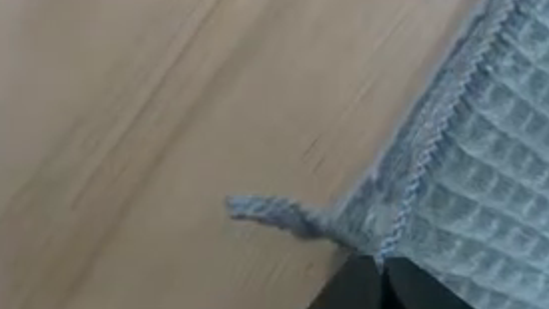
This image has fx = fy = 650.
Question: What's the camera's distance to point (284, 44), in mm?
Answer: The depth is 153 mm.

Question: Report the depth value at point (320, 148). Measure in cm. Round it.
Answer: I'd say 15 cm.

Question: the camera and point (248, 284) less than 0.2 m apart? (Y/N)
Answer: Y

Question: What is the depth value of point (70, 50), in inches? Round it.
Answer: Point (70, 50) sits about 6 in away.

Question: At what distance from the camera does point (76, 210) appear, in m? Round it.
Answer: Depth: 0.15 m.

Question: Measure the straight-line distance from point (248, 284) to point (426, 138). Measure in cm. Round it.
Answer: About 5 cm apart.

